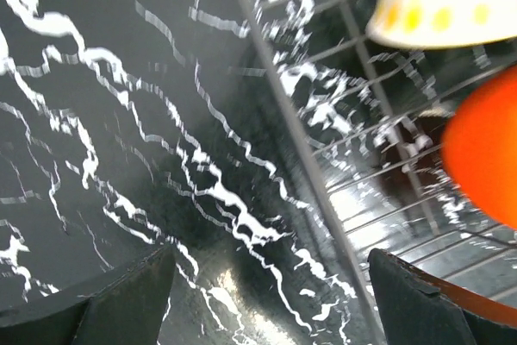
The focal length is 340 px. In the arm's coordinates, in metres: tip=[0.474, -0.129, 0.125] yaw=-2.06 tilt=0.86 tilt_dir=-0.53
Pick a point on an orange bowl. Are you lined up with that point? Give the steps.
Orange bowl: pixel (496, 140)
Where the gripper would land if lowered straight down: (266, 234)
Error right in the image ~ 0.111 m
Error up in the image ~ 0.056 m
Image right, in the arm's axes = (cos(yaw), sin(yaw)) = (cos(-2.06), sin(-2.06)) = (-0.470, -0.883)
Image up, in the arm's axes = (-sin(yaw), cos(yaw)) = (0.883, -0.470)
Move = error right * image right + error up * image up = 0.111 * (-0.470, -0.883) + 0.056 * (0.883, -0.470) = (-0.003, -0.124) m
Goal = tip + move = (0.474, -0.129) + (-0.003, -0.124) = (0.471, -0.253) m
Distance to move = sqrt((-0.003)**2 + (-0.124)**2) = 0.124 m
Lined up (within 0.02 m)? 0.124 >= 0.02, so no
